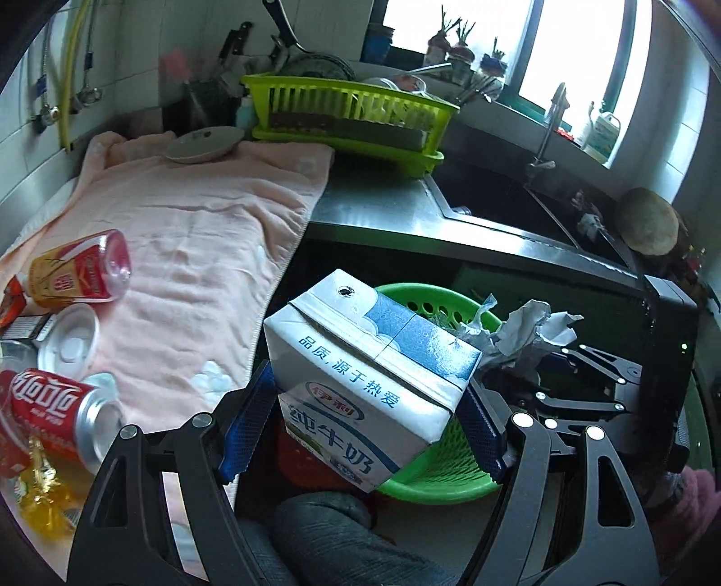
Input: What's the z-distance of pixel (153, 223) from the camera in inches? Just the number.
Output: 11.5
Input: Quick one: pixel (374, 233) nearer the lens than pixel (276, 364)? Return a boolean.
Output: false
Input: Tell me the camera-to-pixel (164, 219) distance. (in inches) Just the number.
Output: 11.8
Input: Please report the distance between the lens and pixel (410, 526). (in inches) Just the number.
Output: 21.3
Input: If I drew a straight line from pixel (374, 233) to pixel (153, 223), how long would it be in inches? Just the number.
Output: 12.5
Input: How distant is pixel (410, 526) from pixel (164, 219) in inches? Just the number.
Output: 34.1
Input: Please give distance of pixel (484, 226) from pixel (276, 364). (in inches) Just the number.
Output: 18.4
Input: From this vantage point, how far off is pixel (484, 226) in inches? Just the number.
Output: 18.1
